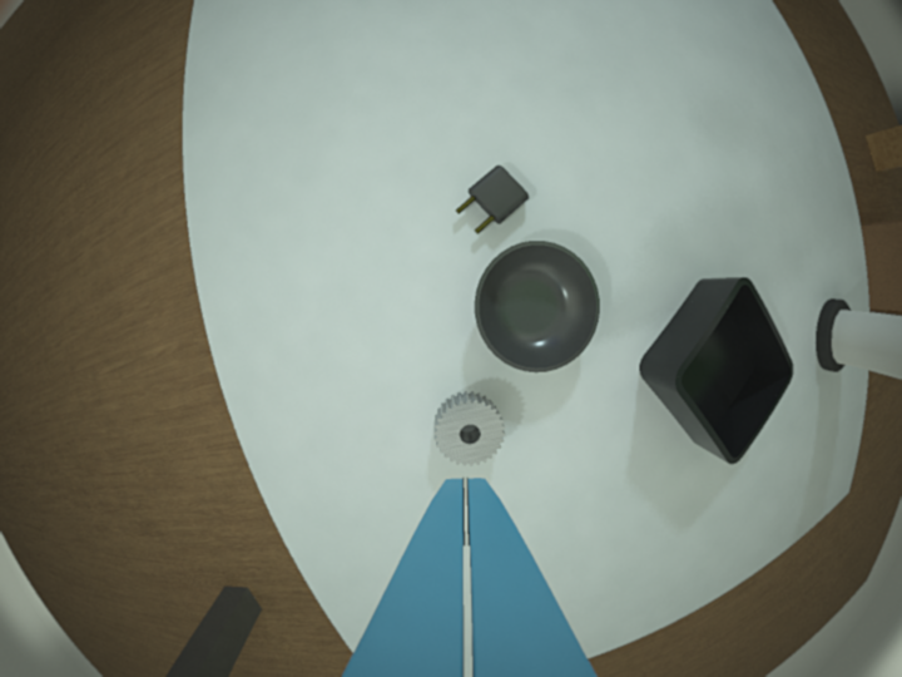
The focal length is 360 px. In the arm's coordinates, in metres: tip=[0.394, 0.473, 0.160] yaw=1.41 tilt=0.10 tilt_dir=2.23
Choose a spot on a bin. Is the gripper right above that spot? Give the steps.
Bin: at (723, 369)
Where the gripper would land: (454, 419)
Gap right in the image ~ 0.248 m
Gap up in the image ~ 0.015 m
Image right, in the arm's axes = (cos(yaw), sin(yaw)) = (cos(1.41), sin(1.41)) = (0.160, 0.987)
Image up, in the arm's axes = (-sin(yaw), cos(yaw)) = (-0.987, 0.160)
Move = gap right * image right + gap up * image up = 0.248 * (0.160, 0.987) + 0.015 * (-0.987, 0.160) = (0.025, 0.247) m
Goal = tip + move = (0.394, 0.473) + (0.025, 0.247) = (0.419, 0.720) m
Distance to move = sqrt(0.025**2 + 0.247**2) = 0.248 m
Lined up (within 0.02 m)? 0.248 >= 0.02, so no
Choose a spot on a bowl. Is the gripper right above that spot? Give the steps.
Bowl: at (536, 306)
Where the gripper would land: (454, 419)
Gap right in the image ~ 0.061 m
Gap up in the image ~ 0.073 m
Image right, in the arm's axes = (cos(yaw), sin(yaw)) = (cos(1.41), sin(1.41)) = (0.160, 0.987)
Image up, in the arm's axes = (-sin(yaw), cos(yaw)) = (-0.987, 0.160)
Move = gap right * image right + gap up * image up = 0.061 * (0.160, 0.987) + 0.073 * (-0.987, 0.160) = (-0.062, 0.072) m
Goal = tip + move = (0.394, 0.473) + (-0.062, 0.072) = (0.332, 0.545) m
Distance to move = sqrt((-0.062)**2 + 0.072**2) = 0.095 m
Lined up (within 0.02 m)? 0.095 >= 0.02, so no
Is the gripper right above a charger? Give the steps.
Charger: at (495, 196)
Where the gripper would land: (454, 419)
Gap right in the image ~ 0.034 m
Gap up in the image ~ 0.149 m
Image right, in the arm's axes = (cos(yaw), sin(yaw)) = (cos(1.41), sin(1.41)) = (0.160, 0.987)
Image up, in the arm's axes = (-sin(yaw), cos(yaw)) = (-0.987, 0.160)
Move = gap right * image right + gap up * image up = 0.034 * (0.160, 0.987) + 0.149 * (-0.987, 0.160) = (-0.142, 0.057) m
Goal = tip + move = (0.394, 0.473) + (-0.142, 0.057) = (0.252, 0.530) m
Distance to move = sqrt((-0.142)**2 + 0.057**2) = 0.153 m
Lined up (within 0.02 m)? 0.153 >= 0.02, so no
